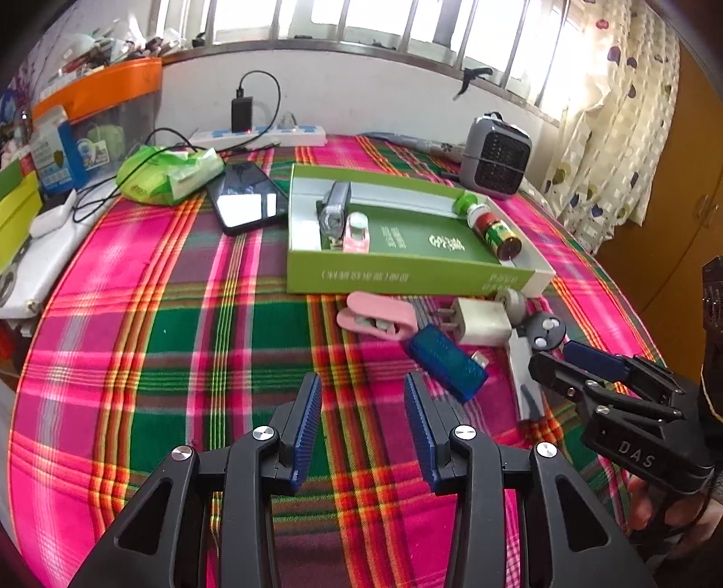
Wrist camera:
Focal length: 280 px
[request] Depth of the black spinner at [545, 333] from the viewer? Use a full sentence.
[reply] The black spinner at [545, 333] has a depth from the camera of 18.1 centimeters.
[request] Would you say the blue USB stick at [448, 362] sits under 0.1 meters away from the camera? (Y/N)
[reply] N
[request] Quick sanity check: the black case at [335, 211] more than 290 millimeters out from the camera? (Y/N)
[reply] N
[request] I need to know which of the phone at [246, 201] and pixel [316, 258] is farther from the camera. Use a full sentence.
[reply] Comparing the phone at [246, 201] with pixel [316, 258], the object at greater depth is the phone at [246, 201].
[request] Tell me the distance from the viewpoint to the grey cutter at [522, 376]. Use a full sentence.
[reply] From where the picture was taken, the grey cutter at [522, 376] is about 16.2 centimeters away.
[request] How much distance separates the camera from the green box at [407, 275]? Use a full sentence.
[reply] The green box at [407, 275] has a depth from the camera of 18.2 centimeters.
